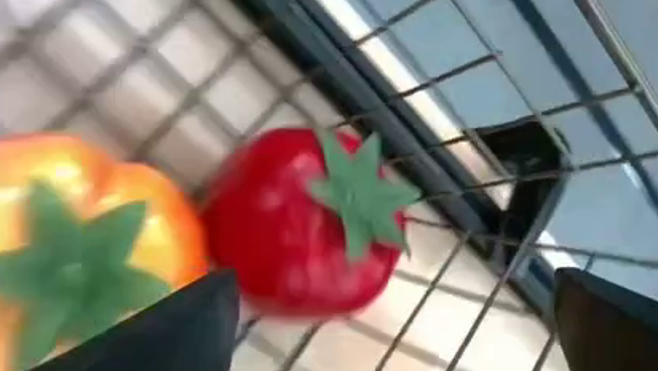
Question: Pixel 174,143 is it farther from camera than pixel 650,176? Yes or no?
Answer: No

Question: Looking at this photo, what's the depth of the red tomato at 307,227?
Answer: Around 6.5 in

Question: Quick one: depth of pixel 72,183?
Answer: Around 5.3 in

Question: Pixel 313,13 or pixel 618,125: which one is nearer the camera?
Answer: Pixel 313,13

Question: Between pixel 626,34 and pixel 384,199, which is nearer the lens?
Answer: Pixel 384,199

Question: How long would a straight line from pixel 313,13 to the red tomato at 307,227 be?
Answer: Around 3.9 in

